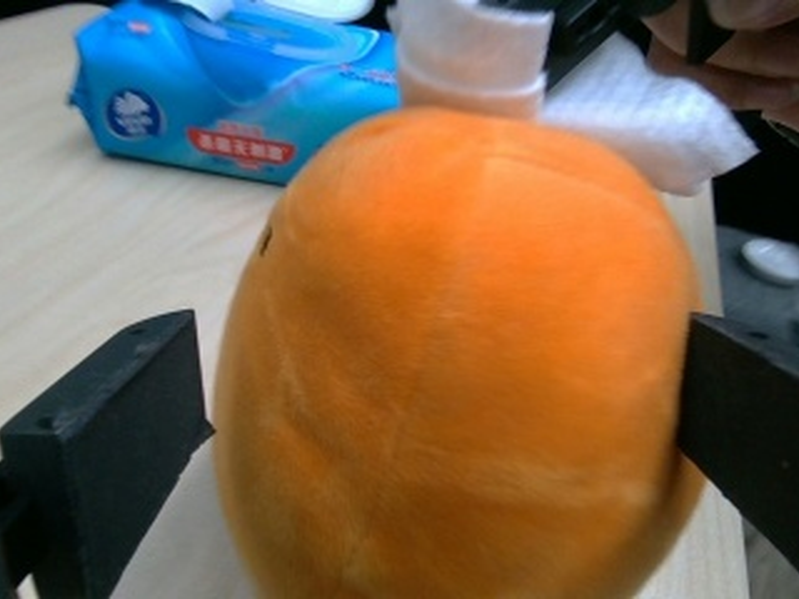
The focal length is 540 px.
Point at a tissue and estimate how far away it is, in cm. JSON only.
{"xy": [473, 46], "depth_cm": 10.1}
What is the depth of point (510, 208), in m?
0.09
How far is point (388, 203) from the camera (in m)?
0.09
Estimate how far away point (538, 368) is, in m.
0.07
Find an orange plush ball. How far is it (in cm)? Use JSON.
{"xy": [450, 462], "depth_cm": 6.7}
